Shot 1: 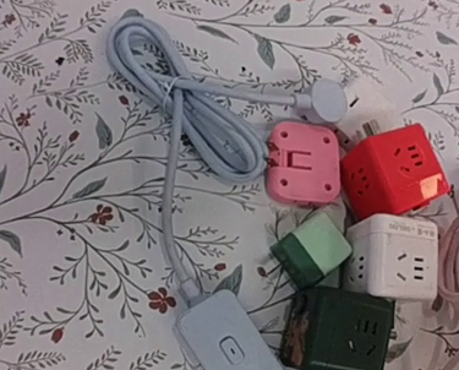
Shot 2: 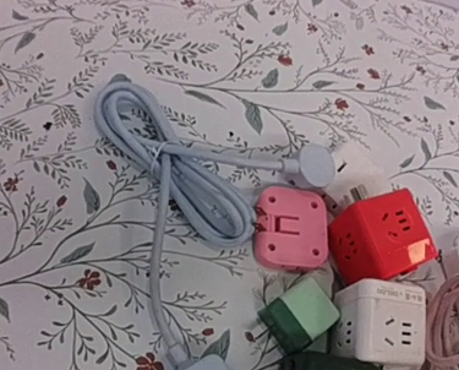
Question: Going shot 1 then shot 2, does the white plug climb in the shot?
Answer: no

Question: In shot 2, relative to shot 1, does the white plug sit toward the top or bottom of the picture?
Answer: bottom

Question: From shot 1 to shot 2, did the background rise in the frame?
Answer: no

